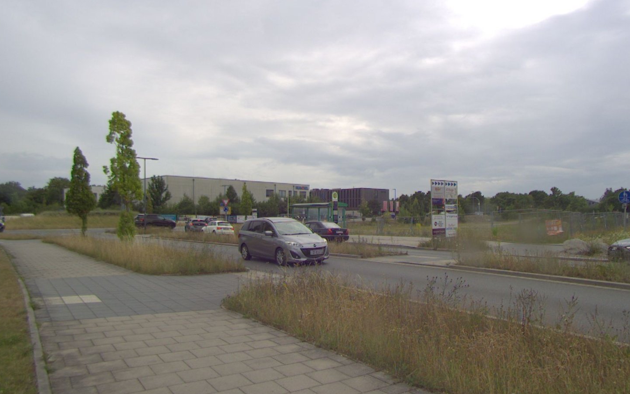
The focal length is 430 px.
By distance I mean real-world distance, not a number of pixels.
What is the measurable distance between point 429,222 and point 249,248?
10308 millimetres

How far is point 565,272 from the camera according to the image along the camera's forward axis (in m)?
10.3

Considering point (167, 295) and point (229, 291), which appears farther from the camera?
point (167, 295)

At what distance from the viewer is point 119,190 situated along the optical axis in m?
18.6

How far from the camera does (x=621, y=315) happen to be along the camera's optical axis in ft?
21.7

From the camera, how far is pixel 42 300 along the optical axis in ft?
24.7

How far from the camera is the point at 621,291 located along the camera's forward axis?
8329 mm

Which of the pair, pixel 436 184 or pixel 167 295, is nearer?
pixel 167 295

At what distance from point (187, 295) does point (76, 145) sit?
2397 centimetres

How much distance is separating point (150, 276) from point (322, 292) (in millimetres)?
5354

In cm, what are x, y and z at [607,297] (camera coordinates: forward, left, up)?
(787, -551, -181)

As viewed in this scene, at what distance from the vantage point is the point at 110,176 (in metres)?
18.6

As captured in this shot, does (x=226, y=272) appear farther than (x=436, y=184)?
No

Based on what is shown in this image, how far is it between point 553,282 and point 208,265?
913 cm

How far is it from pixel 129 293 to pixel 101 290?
86 centimetres

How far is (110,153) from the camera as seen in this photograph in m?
18.6

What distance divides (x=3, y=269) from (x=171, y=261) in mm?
4143

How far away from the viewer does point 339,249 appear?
17.5m

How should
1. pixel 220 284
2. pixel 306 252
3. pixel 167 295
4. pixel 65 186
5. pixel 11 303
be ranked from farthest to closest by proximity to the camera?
1. pixel 65 186
2. pixel 306 252
3. pixel 220 284
4. pixel 167 295
5. pixel 11 303

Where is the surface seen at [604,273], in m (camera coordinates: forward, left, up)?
(9.67, -6.70, -1.71)

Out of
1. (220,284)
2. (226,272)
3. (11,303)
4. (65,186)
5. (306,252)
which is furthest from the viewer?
(65,186)

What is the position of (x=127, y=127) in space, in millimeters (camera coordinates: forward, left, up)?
(19416, 8282, 2935)

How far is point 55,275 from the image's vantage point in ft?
35.9
